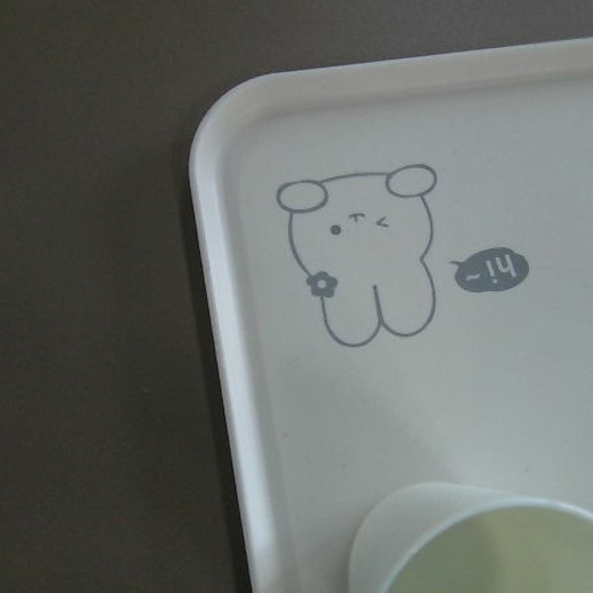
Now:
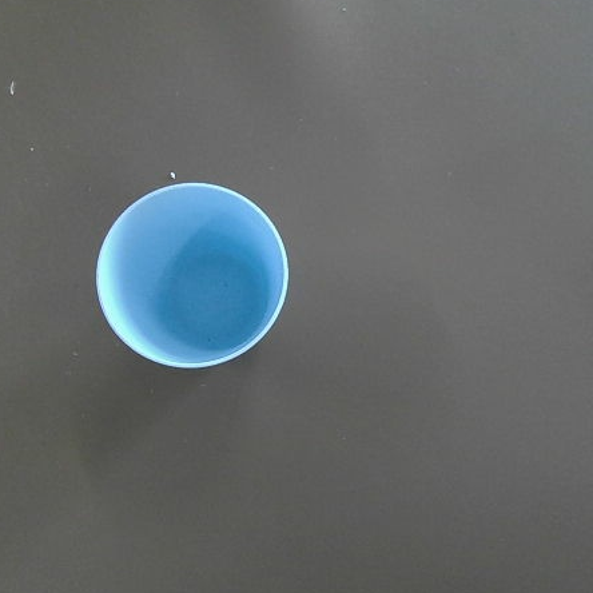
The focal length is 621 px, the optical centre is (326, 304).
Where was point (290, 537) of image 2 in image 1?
out of view
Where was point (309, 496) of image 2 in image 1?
out of view
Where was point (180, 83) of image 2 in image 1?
out of view
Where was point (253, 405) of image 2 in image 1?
out of view
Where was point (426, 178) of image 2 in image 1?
out of view
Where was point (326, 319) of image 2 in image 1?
out of view
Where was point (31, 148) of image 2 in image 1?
out of view
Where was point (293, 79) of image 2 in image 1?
out of view
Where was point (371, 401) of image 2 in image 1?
out of view
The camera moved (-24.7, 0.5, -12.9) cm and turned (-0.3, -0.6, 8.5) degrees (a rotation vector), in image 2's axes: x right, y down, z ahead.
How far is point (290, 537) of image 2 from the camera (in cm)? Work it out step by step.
Same point in image 1: out of view, so can't triangulate
Depth by eye ≈ 31.9 cm
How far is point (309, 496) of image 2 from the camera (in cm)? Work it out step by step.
Same point in image 1: out of view, so can't triangulate
Depth by eye ≈ 32.2 cm
